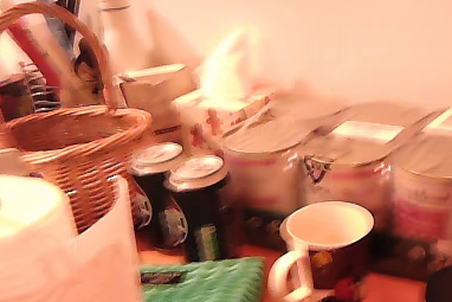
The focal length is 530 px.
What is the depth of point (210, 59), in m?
0.74
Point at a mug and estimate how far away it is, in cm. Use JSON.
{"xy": [324, 233], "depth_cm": 50.6}
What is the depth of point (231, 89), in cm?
71.8
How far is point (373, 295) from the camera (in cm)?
53.2
